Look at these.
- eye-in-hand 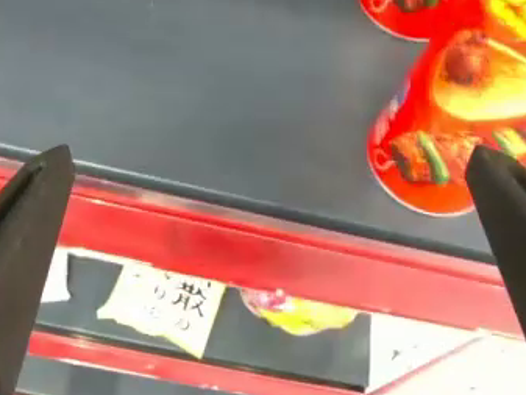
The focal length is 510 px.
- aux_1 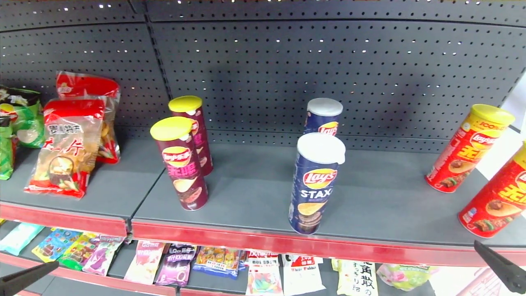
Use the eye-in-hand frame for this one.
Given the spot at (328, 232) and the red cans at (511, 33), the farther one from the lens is the spot at (328, 232).
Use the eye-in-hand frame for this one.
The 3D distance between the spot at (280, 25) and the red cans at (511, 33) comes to 16 centimeters.
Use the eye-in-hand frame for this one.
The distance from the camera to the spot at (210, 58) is 28 centimeters.
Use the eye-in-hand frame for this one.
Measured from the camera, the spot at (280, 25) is 31 centimeters away.
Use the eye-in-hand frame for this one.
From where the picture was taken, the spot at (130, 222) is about 24 centimeters away.
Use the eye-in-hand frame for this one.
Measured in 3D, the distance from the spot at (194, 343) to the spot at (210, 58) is 41 centimeters.
